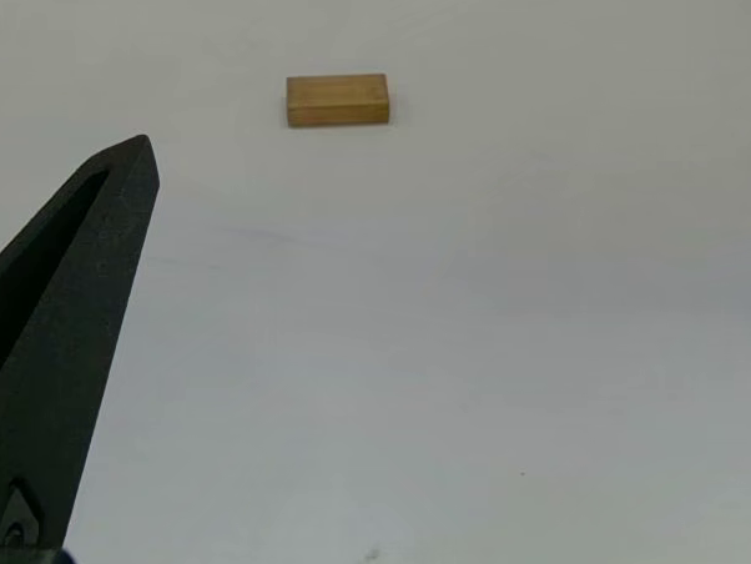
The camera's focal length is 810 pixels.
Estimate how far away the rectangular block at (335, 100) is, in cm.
45.6
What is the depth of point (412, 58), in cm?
50.3
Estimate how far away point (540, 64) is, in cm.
50.0
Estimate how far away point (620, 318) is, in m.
0.361
